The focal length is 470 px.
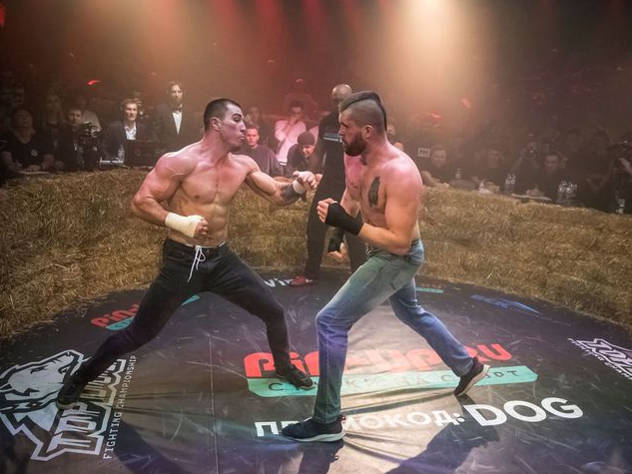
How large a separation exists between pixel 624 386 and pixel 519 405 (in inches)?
37.7

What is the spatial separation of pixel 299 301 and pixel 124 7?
8641mm

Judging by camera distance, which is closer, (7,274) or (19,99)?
(7,274)

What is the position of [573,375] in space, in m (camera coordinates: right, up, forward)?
(1.94, -1.04, 3.56)

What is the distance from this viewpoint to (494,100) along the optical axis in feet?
38.3

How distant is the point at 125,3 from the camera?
10054 mm

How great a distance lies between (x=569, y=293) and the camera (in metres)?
5.24

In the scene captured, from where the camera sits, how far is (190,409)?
2.83 metres

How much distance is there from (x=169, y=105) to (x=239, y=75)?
5.01 metres

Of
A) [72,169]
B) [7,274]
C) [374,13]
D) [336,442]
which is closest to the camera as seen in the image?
[336,442]

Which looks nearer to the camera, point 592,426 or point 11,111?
point 592,426

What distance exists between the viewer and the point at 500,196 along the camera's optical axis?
19.9 feet

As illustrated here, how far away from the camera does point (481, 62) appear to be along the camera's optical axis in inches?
462

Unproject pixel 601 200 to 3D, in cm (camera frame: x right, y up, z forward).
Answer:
(404, 52, 667)

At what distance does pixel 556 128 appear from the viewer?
33.4 feet

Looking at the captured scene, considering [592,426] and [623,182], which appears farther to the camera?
[623,182]

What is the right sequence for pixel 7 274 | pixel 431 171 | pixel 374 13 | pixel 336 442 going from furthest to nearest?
pixel 374 13 > pixel 431 171 > pixel 7 274 > pixel 336 442

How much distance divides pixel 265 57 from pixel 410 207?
10131 millimetres

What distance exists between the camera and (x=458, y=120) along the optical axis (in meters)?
11.5

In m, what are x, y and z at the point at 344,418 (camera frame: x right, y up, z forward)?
(0.17, -1.08, 2.80)

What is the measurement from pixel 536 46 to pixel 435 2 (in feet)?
8.92

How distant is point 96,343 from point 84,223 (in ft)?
4.69

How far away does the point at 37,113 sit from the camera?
6.92 metres
